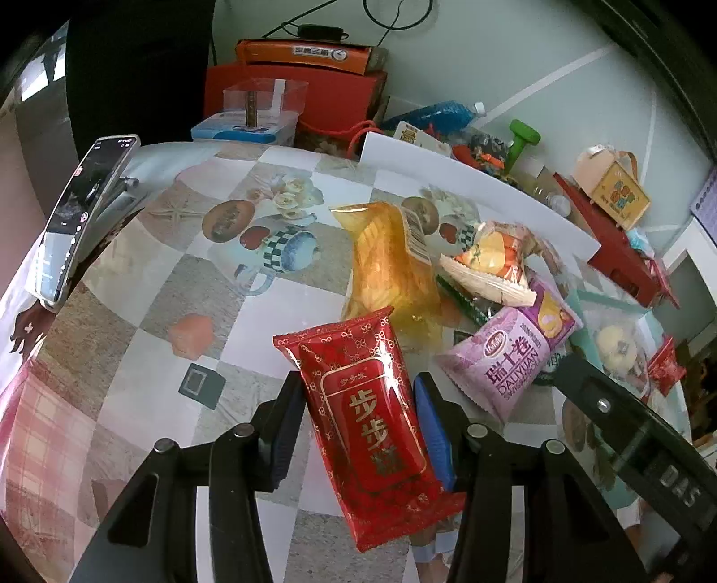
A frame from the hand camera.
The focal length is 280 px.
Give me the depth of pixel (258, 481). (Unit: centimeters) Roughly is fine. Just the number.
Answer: 6
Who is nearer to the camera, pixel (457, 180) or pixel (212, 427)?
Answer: pixel (212, 427)
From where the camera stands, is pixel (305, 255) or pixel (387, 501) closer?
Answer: pixel (387, 501)
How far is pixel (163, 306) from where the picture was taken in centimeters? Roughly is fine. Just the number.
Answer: 15
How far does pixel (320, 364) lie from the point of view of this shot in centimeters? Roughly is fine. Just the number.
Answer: 12
